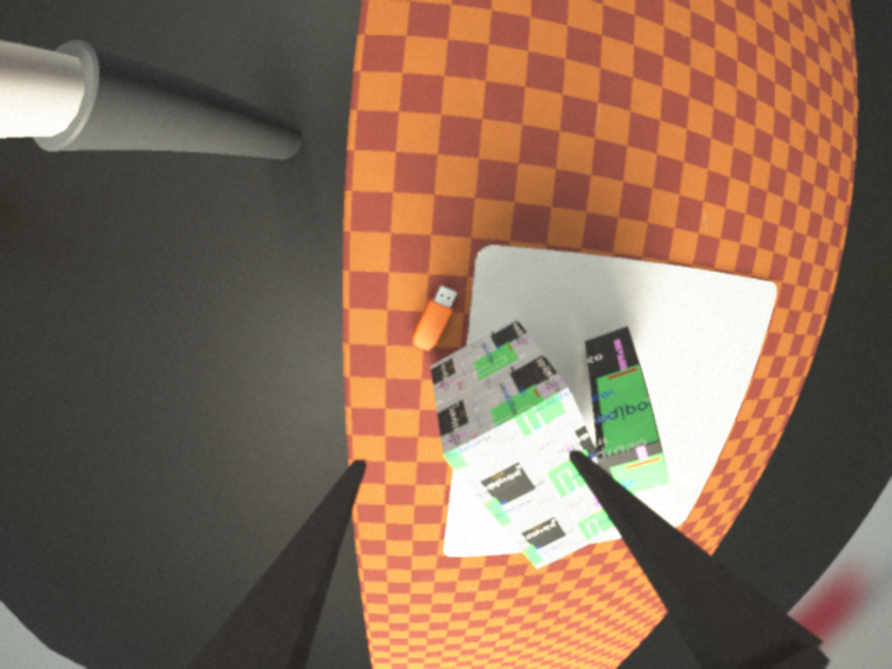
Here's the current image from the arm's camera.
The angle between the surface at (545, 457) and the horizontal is 0 degrees.
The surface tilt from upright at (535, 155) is 90 degrees.
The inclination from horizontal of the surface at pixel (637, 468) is 21 degrees.
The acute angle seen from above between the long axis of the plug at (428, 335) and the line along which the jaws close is 63 degrees.
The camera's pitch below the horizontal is 67 degrees.
